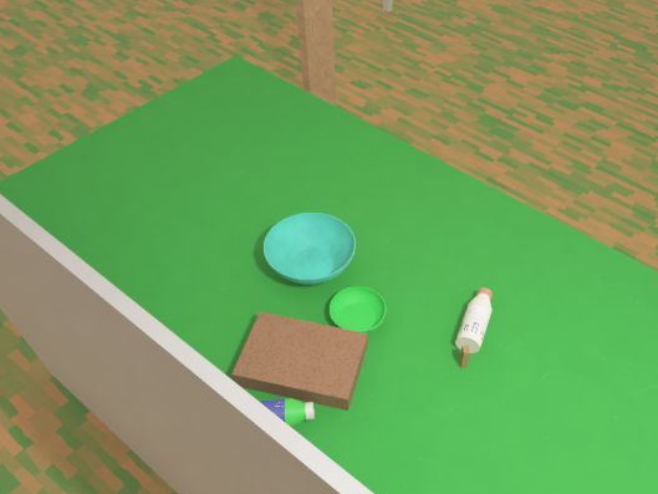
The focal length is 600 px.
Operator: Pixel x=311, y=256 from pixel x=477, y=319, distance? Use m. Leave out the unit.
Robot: 0.39
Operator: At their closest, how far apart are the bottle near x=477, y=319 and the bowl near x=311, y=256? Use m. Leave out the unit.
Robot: 0.25
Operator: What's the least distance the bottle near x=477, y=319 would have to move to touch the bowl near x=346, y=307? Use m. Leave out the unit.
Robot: 0.15
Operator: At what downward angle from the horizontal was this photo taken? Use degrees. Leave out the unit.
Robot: 47
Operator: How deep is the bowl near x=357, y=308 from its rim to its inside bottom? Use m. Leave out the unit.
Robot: 0.03
